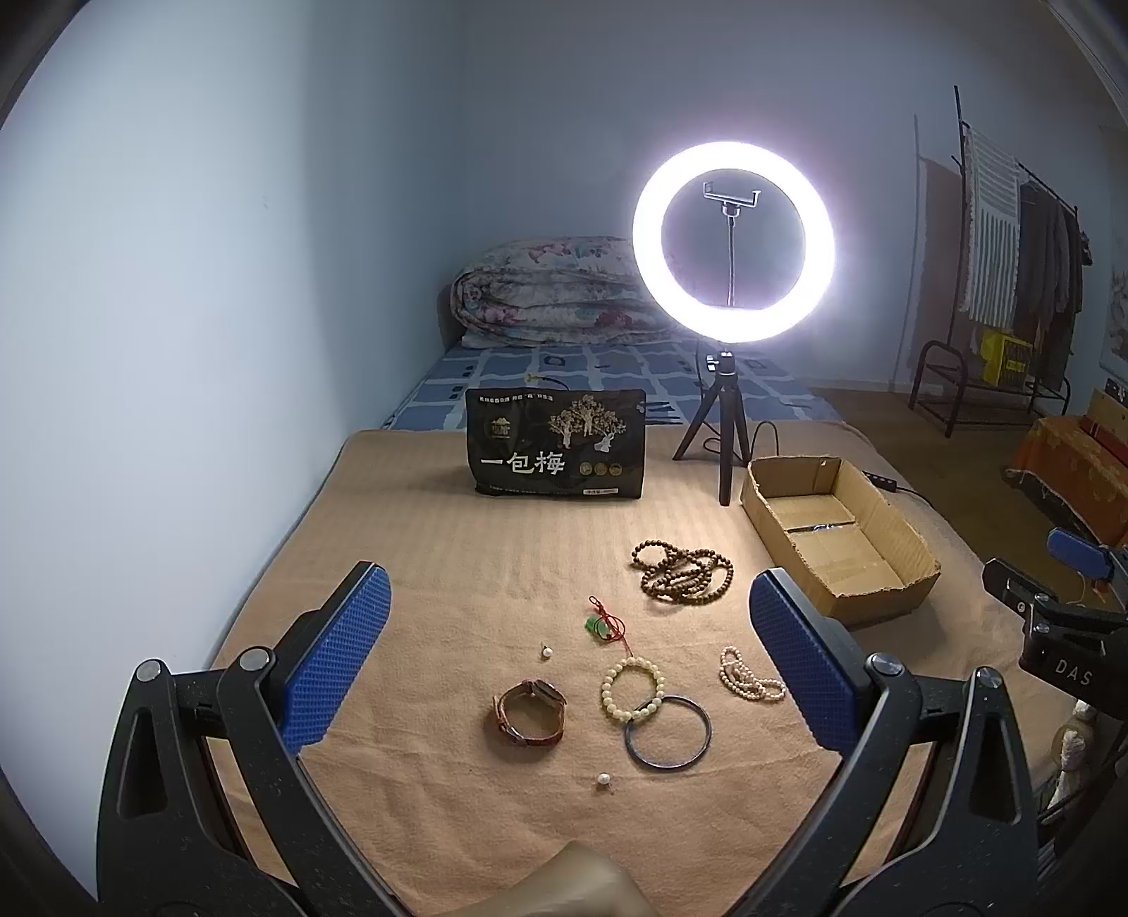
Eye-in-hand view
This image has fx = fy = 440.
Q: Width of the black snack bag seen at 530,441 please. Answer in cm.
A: around 14 cm
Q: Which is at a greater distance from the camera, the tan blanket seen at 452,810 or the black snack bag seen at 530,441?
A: the black snack bag
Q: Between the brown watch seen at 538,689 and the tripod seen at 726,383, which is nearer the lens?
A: the brown watch
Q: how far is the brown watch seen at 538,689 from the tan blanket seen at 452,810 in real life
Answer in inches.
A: around 5 in
